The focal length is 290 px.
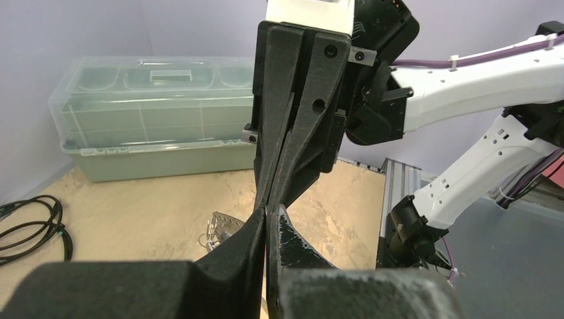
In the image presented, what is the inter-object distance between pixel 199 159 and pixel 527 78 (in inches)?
22.45

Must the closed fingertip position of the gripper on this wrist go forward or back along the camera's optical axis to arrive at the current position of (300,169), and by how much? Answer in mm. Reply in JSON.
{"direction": "forward", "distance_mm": 45}

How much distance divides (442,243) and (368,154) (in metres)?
0.30

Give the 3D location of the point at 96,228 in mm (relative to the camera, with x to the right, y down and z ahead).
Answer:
(-372, 131, 552)

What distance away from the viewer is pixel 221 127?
600 mm

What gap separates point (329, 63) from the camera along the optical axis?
170 mm

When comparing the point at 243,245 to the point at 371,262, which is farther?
the point at 371,262

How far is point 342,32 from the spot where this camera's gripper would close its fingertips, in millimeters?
112

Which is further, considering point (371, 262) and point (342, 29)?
point (371, 262)

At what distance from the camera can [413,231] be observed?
1.581 feet

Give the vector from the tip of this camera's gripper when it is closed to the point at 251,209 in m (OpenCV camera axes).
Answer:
(-0.070, 0.080, 0.485)

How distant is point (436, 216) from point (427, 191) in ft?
0.15

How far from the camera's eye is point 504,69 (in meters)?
0.30

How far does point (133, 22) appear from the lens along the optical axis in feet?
2.45

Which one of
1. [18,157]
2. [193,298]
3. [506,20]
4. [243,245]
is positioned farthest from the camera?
[18,157]

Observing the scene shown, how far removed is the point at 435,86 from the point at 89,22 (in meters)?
0.72

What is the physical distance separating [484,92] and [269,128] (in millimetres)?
265

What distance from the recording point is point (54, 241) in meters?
0.52

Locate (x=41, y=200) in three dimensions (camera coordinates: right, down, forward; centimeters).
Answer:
(-50.2, 7.9, 57.9)

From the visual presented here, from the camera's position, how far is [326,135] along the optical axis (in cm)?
20.3

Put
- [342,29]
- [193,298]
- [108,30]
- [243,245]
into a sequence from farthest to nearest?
[108,30]
[342,29]
[243,245]
[193,298]

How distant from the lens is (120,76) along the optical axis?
56.7cm

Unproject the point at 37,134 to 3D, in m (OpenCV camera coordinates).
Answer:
(-0.524, -0.058, 0.595)

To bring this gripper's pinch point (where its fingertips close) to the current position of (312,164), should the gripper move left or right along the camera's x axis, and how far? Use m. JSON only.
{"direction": "right", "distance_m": 0.027}

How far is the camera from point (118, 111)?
0.53 meters

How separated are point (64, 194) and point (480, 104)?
0.76 metres

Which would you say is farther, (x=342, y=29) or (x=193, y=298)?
(x=342, y=29)
